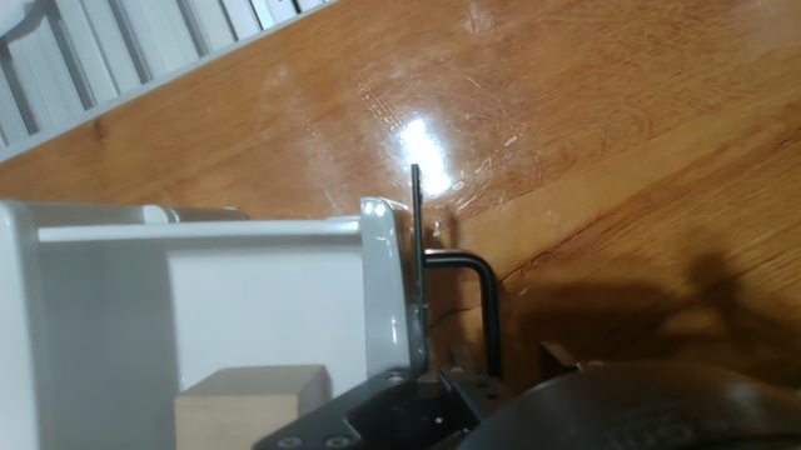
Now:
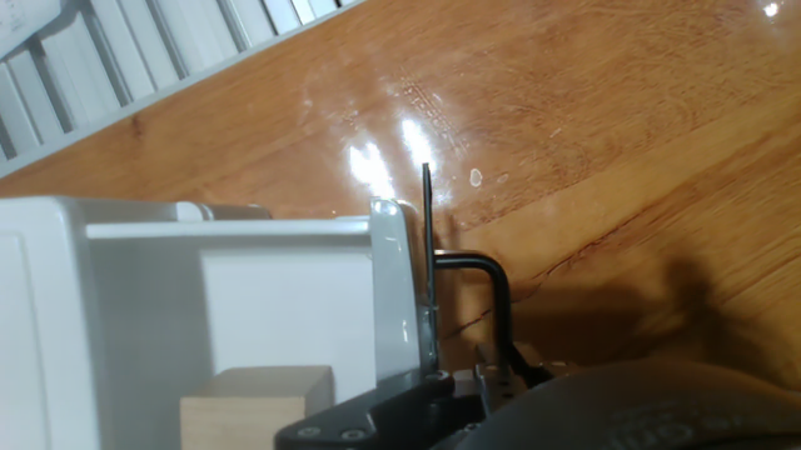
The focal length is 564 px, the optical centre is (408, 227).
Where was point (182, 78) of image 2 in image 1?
[144, 82]
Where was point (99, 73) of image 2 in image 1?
[64, 76]
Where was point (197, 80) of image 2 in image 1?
[159, 84]
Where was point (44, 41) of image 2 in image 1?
[10, 45]
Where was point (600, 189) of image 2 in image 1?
[554, 198]
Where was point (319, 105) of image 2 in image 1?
[277, 110]
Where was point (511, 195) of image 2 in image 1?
[466, 203]
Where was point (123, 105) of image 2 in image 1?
[87, 109]
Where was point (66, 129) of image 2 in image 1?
[31, 131]
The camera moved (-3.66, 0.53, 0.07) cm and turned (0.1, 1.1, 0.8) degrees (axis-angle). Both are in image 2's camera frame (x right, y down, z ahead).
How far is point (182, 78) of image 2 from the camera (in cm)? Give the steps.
Same point in image 1: (144, 82)
Lens distortion: small
Corrected for the turn = (144, 82) rotated by (-0.1, -1.1, -0.8) degrees = (129, 86)
Shift in x = 129 − 182 = -53 px
Pixels from centre = 129 − 408 = -279 px
Depth = (focal length × move right − pixels from centre × move ahead) / shift = (564 × (-3.66) − (-279) × 0.07) / (-53) = (-2064.24 − (-19.53)) / (-53) = -2044.71 / (-53) = 38.6 cm
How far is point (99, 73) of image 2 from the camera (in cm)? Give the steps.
Same point in image 1: (64, 76)
Lens distortion: small
Corrected for the turn = (64, 76) rotated by (-0.1, -1.1, -0.8) degrees = (47, 80)
Shift in x = 47 − 99 = -52 px
Pixels from centre = 47 − 408 = -361 px
Depth = (focal length × move right − pixels from centre × move ahead) / shift = (564 × (-3.66) − (-361) × 0.07) / (-52) = (-2064.24 − (-25.27)) / (-52) = -2038.97 / (-52) = 39.2 cm
